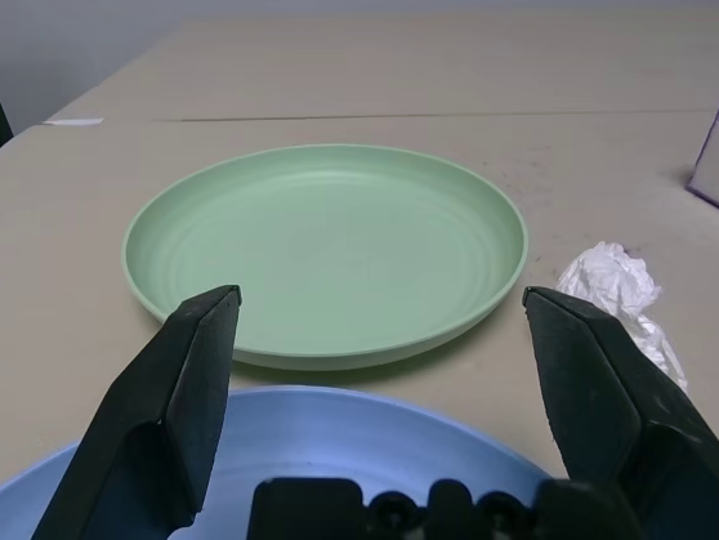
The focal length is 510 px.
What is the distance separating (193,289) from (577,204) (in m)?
0.232

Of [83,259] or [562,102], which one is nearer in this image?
[83,259]

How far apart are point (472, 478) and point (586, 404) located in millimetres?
66

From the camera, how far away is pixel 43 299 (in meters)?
0.242

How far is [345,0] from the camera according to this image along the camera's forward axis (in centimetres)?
97.3

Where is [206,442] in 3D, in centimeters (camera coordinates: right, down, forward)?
(-2.9, 3.3, 9.4)

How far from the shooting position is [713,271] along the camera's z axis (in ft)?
0.832

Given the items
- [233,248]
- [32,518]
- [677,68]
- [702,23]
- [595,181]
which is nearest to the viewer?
[32,518]

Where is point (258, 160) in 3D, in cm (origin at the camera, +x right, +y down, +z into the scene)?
(-6.7, -7.3, 33.6)

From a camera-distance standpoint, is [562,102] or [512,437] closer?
[512,437]

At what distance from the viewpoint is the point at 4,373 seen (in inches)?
7.90

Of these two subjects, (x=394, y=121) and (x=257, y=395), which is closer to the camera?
(x=257, y=395)

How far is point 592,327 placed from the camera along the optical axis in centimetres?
9.5

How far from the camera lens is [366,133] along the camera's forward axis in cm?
42.9

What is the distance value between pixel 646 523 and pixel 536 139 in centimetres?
37.0

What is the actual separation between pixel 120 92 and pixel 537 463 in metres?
0.582

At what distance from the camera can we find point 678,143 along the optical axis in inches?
15.41

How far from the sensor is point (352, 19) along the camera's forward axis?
0.920m

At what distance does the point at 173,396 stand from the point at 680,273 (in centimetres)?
25.6

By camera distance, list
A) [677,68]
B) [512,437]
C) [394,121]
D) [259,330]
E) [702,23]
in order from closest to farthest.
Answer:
[512,437] < [259,330] < [394,121] < [677,68] < [702,23]

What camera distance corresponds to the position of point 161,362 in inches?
3.45

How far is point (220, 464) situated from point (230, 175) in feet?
0.690

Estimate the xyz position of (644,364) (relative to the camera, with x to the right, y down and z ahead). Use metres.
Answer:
(0.048, 0.016, 0.085)
